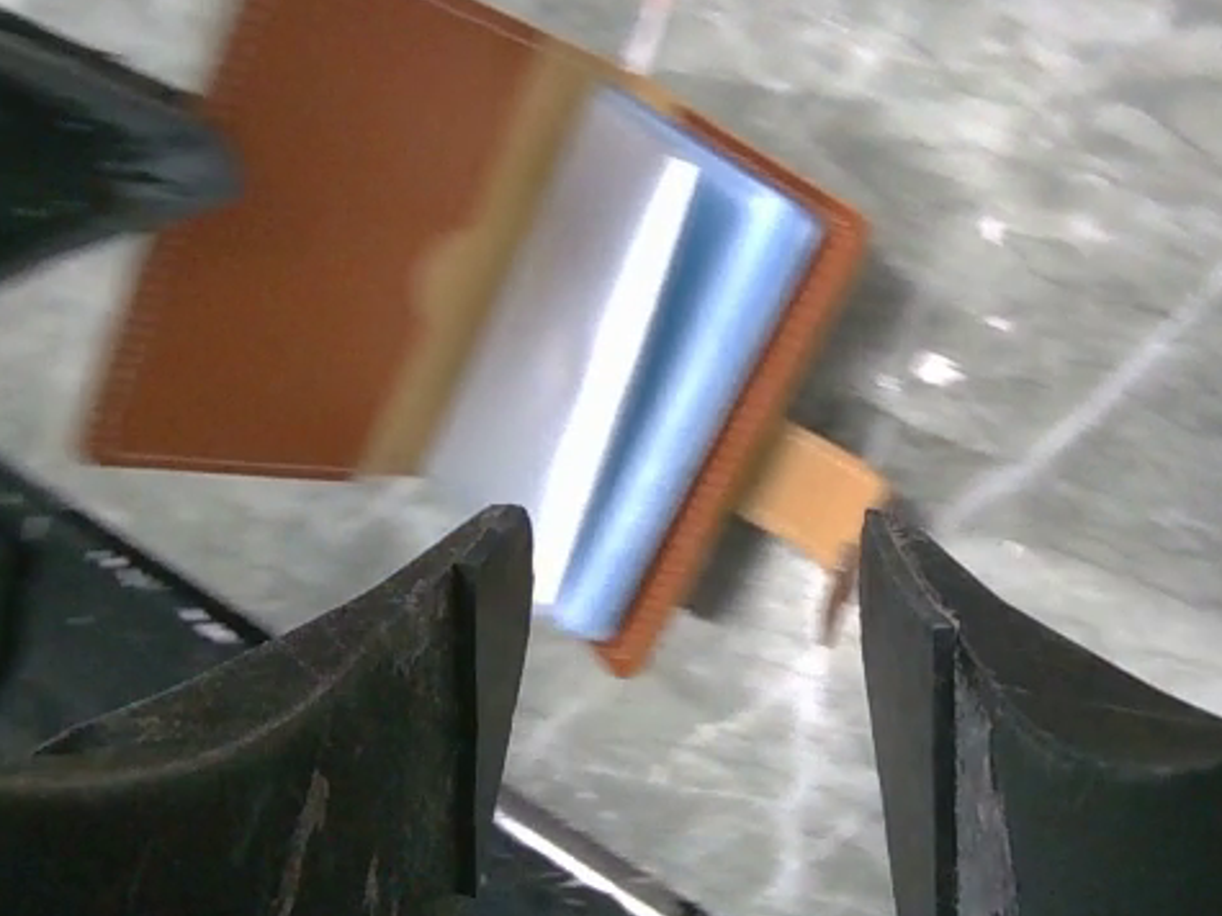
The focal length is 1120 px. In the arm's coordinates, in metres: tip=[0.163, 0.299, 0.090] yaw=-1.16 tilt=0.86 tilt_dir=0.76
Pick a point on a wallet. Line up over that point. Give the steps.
Wallet: pixel (502, 299)
Where the gripper would land: (837, 475)
Error right in the image: about -0.065 m
Error up in the image: about 0.033 m
Image right, in the arm's axes = (cos(yaw), sin(yaw)) = (cos(-1.16), sin(-1.16)) = (0.399, -0.917)
Image up, in the arm's axes = (-sin(yaw), cos(yaw)) = (0.917, 0.399)
Move = error right * image right + error up * image up = -0.065 * (0.399, -0.917) + 0.033 * (0.917, 0.399) = (0.004, 0.073) m
Goal = tip + move = (0.163, 0.299) + (0.004, 0.073) = (0.167, 0.372) m
Distance to move = sqrt(0.004^2 + 0.073^2) = 0.073 m
Lined up to begin with (within 0.02 m)? 0.073 >= 0.02, so no
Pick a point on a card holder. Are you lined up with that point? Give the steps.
Card holder: pixel (394, 101)
Where the gripper would land: (837, 475)
Error right in the image: about -0.070 m
Error up in the image: about 0.068 m
Image right, in the arm's axes = (cos(yaw), sin(yaw)) = (cos(-1.16), sin(-1.16)) = (0.399, -0.917)
Image up, in the arm's axes = (-sin(yaw), cos(yaw)) = (0.917, 0.399)
Move = error right * image right + error up * image up = -0.070 * (0.399, -0.917) + 0.068 * (0.917, 0.399) = (0.034, 0.091) m
Goal = tip + move = (0.163, 0.299) + (0.034, 0.091) = (0.197, 0.390) m
Distance to move = sqrt(0.034^2 + 0.091^2) = 0.097 m
Lined up (within 0.02 m)? 0.097 >= 0.02, so no
